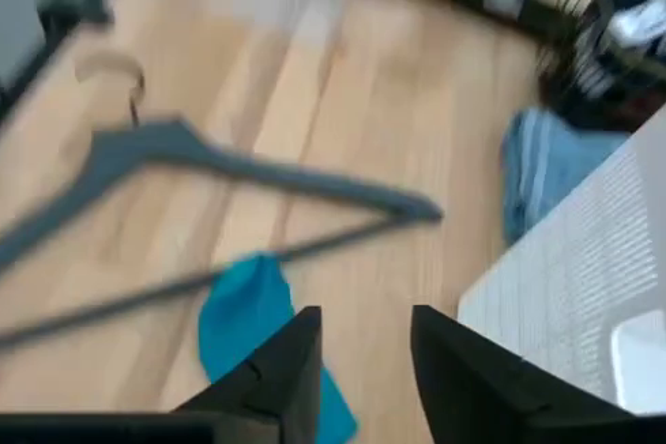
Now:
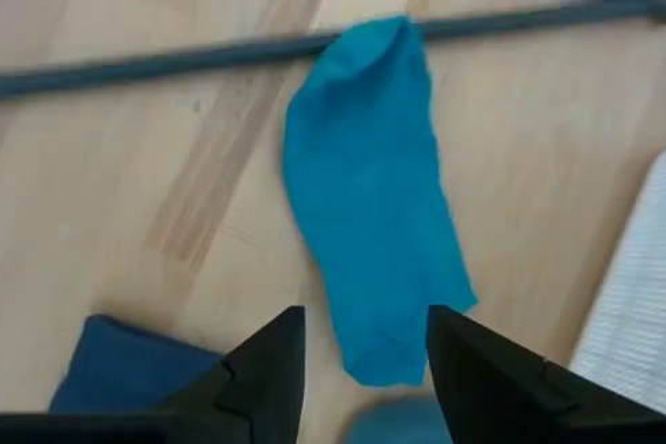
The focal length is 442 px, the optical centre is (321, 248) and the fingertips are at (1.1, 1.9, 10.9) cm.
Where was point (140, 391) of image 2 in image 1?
out of view
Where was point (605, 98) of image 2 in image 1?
[413, 272]
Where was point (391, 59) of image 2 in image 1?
[259, 277]
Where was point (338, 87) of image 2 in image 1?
[228, 299]
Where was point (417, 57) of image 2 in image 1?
[276, 274]
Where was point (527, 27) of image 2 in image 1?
[349, 240]
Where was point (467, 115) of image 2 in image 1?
[322, 299]
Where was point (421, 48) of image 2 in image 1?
[277, 268]
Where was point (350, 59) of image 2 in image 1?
[233, 281]
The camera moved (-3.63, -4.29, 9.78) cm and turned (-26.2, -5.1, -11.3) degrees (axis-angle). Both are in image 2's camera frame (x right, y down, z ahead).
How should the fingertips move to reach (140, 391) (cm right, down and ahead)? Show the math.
Same point in image 1: out of view, so can't triangulate
Depth: about 18.3 cm
Right of the camera = (x - centre x) * depth / focal length = (140 - 321) * 18.3 / 442 = -7.5 cm
Down from the camera = (y - centre y) * depth / focal length = (391 - 248) * 18.3 / 442 = 5.9 cm
From the fingertips = (right, down, depth) - fingertips = (-7.5, 5.9, 18.3) - (1.1, 1.9, 10.9) = (-8.6, 4.0, 7.4) cm
If I closed now, would that point be between the fingertips? no
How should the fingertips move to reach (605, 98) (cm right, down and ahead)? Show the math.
Same point in image 1: (413, 272)
Lens distortion: small
With the camera's turn undone = (413, 272) rotated by (26.2, 5.1, 11.3) degrees = (478, 84)
Parallax in x = 478 - 605 = -127 px
Pixels from centre = 478 - 321 = 157 px
Depth = (focal length * move right - pixels from centre * move ahead) / parallax = (442 * (-3.63) - 157 * 9.78) / (-127) = (-1604.46 - 1535.46) / (-127) = -3139.92 / (-127) = 24.7 cm
Right of the camera: about 16.1 cm
Down from the camera: about -8.5 cm
From the fingertips = (right, down, depth) - fingertips = (16.1, -8.5, 24.7) - (1.1, 1.9, 10.9) = (15.0, -10.4, 13.8) cm
If I closed now, would that point be between the fingertips? no
